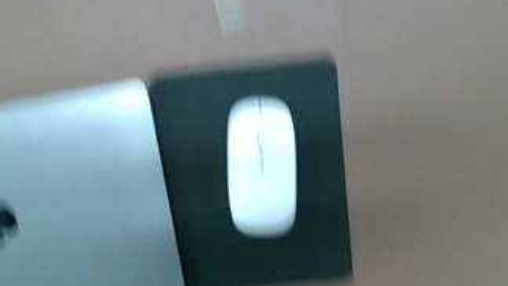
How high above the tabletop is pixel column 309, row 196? It's 0.0 in up.
